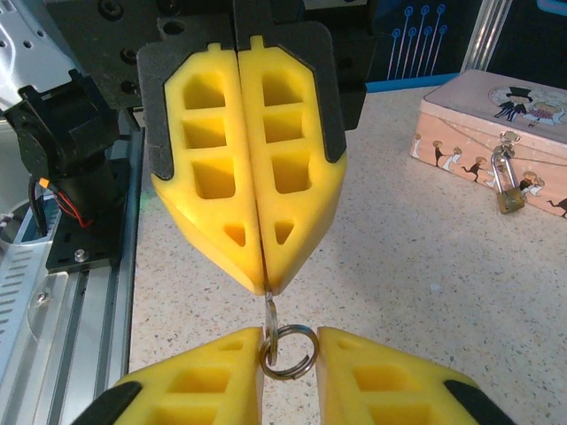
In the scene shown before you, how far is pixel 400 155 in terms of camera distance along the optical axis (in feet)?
1.70

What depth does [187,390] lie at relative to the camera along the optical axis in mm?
71

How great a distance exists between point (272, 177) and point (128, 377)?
0.05 metres

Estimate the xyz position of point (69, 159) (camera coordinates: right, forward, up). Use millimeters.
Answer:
(-201, 321, 53)

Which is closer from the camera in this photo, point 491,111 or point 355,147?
point 491,111

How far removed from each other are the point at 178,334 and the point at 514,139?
0.42 meters

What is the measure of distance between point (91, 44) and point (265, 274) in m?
0.09

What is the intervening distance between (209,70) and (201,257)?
0.29 m

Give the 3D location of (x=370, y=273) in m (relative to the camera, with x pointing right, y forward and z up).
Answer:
(0.086, 0.348, -0.057)

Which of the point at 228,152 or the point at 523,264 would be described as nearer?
the point at 228,152

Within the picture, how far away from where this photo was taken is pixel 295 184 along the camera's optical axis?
97 mm

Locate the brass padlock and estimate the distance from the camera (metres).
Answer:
[507, 197], 0.407 metres

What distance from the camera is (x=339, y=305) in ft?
1.05

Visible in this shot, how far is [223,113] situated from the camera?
3.51 inches

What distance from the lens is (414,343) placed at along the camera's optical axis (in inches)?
11.47

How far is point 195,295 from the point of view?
1.075 ft

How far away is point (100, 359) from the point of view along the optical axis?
280 mm

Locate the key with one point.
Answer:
(272, 310)

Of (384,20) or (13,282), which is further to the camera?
(384,20)
